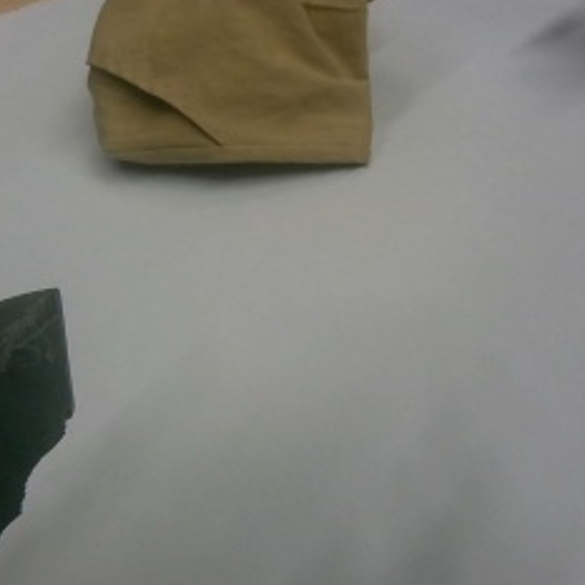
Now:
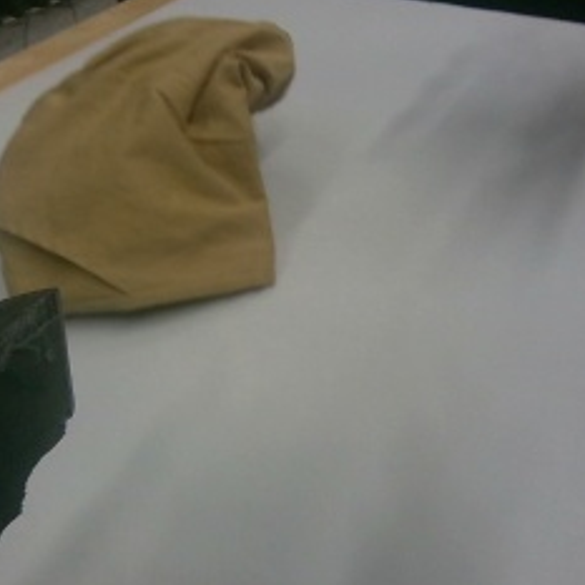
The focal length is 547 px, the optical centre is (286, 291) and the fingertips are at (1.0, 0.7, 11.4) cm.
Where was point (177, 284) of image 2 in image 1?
[273, 145]
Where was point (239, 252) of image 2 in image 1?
[337, 125]
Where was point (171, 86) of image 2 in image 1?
out of view
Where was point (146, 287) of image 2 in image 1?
[242, 142]
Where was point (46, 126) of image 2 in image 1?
out of view
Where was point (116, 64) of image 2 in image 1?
out of view
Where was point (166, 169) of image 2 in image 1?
[275, 24]
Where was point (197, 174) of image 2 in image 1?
[304, 36]
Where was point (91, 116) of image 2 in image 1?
out of view
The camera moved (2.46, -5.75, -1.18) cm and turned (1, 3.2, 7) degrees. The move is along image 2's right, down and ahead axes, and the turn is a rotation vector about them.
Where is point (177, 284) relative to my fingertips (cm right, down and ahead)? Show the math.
Same point in image 1: (273, 145)
Lens distortion: small
With the camera's turn undone = (273, 145) rotated by (-1, -3.2, -7) degrees = (225, 159)
Disparity in y = 159 − 284 = -125 px
Pixels from centre = 159 − 291 = -132 px
Depth = (focal length × move down − pixels from centre × move ahead) ÷ disparity = (547 × (-5.75) − (-132) × (-1.18)) ÷ (-125) = (-3145.25 − 155.76) ÷ (-125) = -3301.01 ÷ (-125) = 26.4 cm
Right of the camera = (x − centre x) × depth ÷ focal length = (177 − 286) × 26.4 ÷ 547 = -5.3 cm
Down from the camera = (y − centre y) × depth ÷ focal length = (284 − 291) × 26.4 ÷ 547 = -0.3 cm
Offset = (right, down, depth) − fingertips = (-5.3, -0.3, 26.4) − (1.0, 0.7, 11.4) = (-6.3, -1.0, 15.0) cm
Is that point where the fingertips would close? no
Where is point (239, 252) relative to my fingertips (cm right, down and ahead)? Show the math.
Same point in image 1: (337, 125)
Lens distortion: small
With the camera's turn undone = (337, 125) rotated by (-1, -3.2, -7) degrees = (286, 133)
Disparity in y = 133 − 252 = -119 px
Pixels from centre = 133 − 291 = -158 px
Depth = (focal length × move down − pixels from centre × move ahead) ÷ disparity = (547 × (-5.75) − (-158) × (-1.18)) ÷ (-119) = (-3145.25 − 186.44) ÷ (-119) = -3331.69 ÷ (-119) = 28.0 cm
Right of the camera = (x − centre x) × depth ÷ focal length = (239 − 286) × 28.0 ÷ 547 = -2.4 cm
Down from the camera = (y − centre y) × depth ÷ focal length = (252 − 291) × 28.0 ÷ 547 = -2.0 cm
Offset = (right, down, depth) − fingertips = (-2.4, -2.0, 28.0) − (1.0, 0.7, 11.4) = (-3.4, -2.7, 16.6) cm
Is that point where the fingertips would close? no
